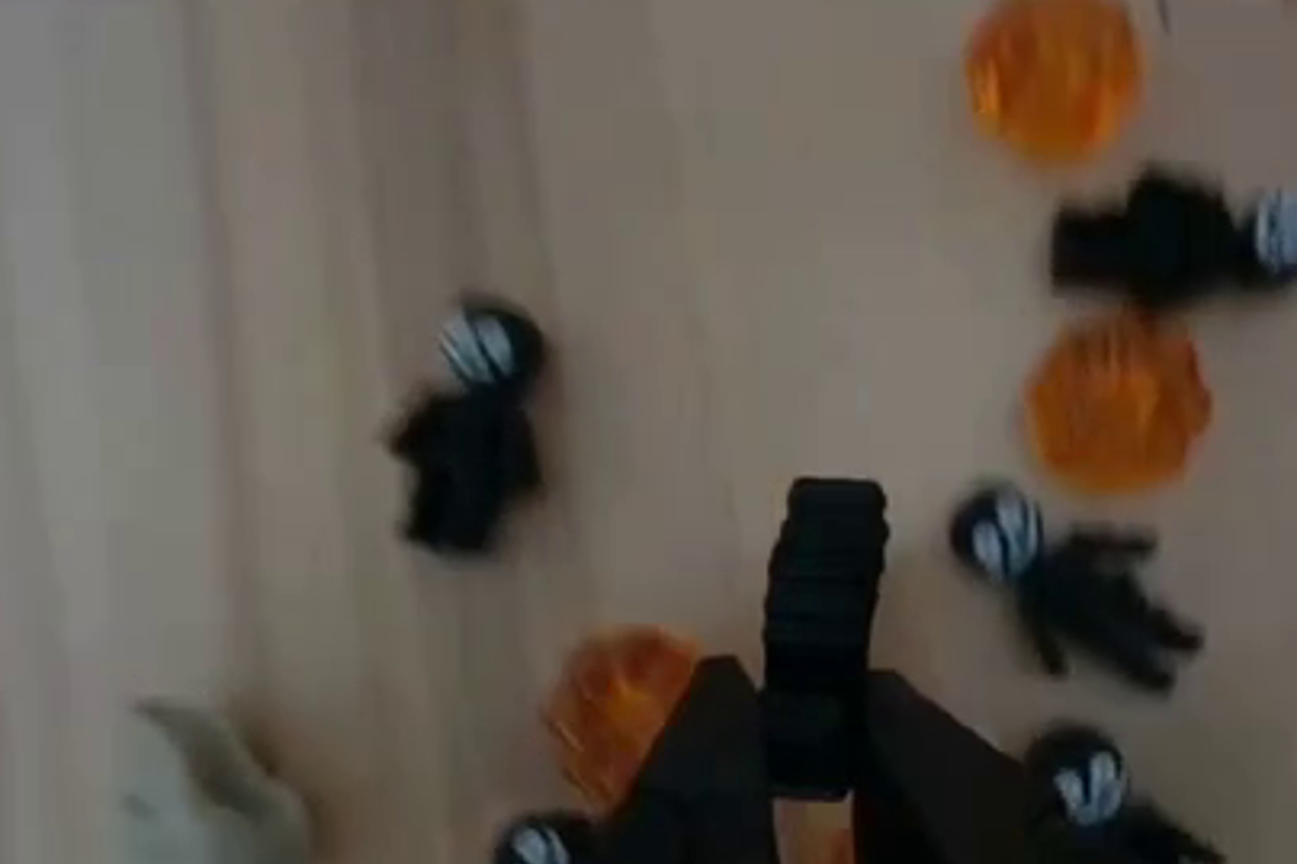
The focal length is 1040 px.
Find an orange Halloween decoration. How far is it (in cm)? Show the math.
Position in the image: (1057, 65)
Edge pixels: (987, 19), (1129, 113)
Span in the image = √((1129 − 987)² + (113 − 19)²) = 170 px
Physical span ≈ 2.4 cm
Distance from the camera = focal length × physical span / span in the image = 1040 × 2.4 / 170 = 14.7 cm
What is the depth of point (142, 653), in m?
0.15
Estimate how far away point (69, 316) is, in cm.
15.6
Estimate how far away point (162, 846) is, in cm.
14.5
